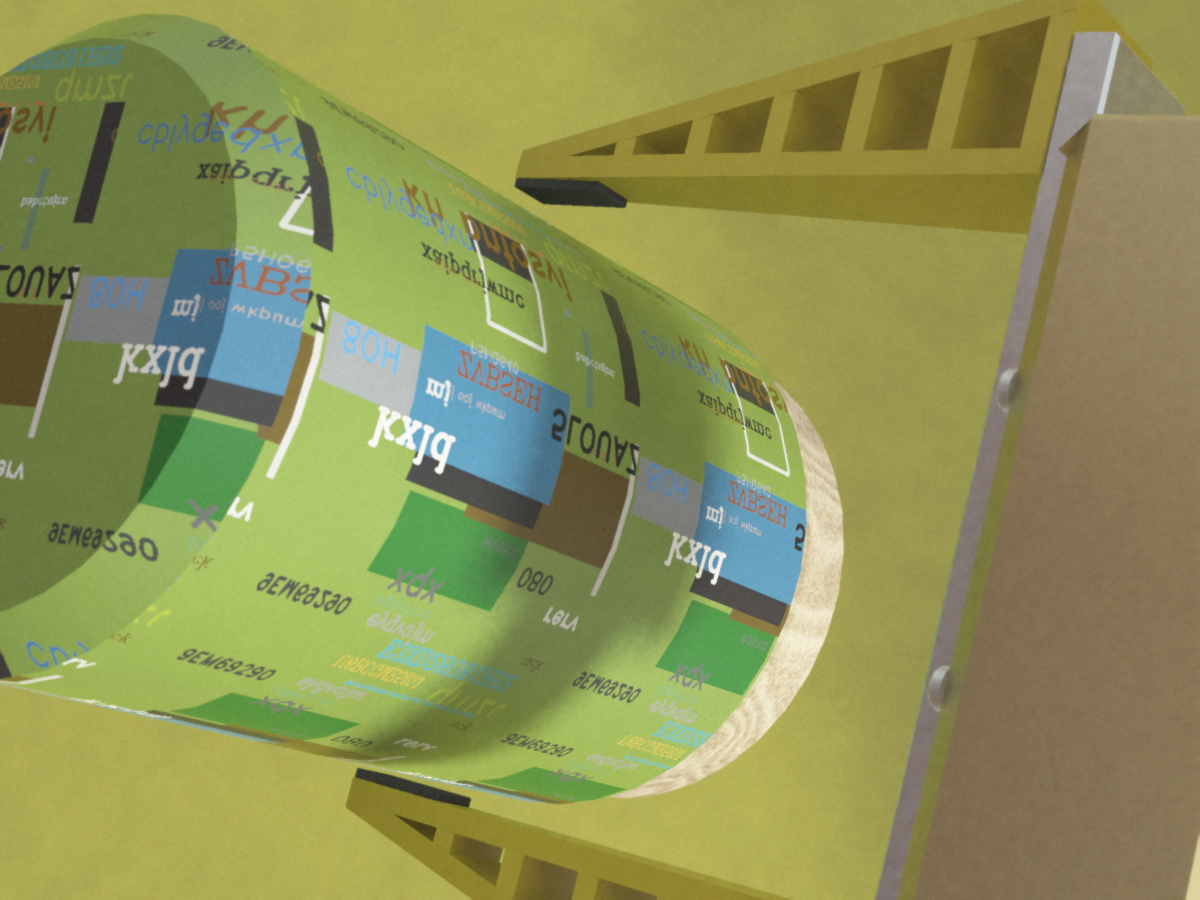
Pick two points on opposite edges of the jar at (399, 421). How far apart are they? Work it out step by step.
Physical size ~ 8.3 cm
Edge pixels: (325, 756), (456, 168)
Size in pixels = sqrt((456 - 325)**2 + (756 - 168)**2) = 602 px
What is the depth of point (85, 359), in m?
0.241
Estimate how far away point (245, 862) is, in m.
1.425
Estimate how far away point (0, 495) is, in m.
0.244
